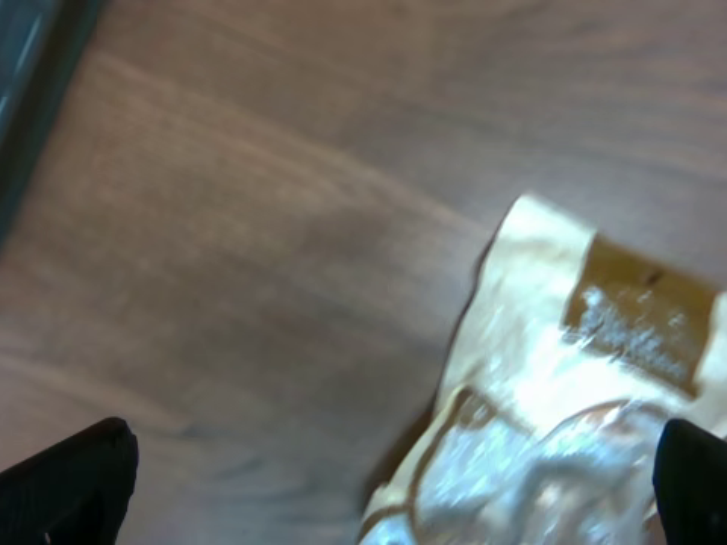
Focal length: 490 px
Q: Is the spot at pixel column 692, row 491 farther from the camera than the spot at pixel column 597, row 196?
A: No.
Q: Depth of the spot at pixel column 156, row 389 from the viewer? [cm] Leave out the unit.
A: 26.6
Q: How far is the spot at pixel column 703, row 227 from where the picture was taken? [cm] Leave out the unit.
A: 24.4
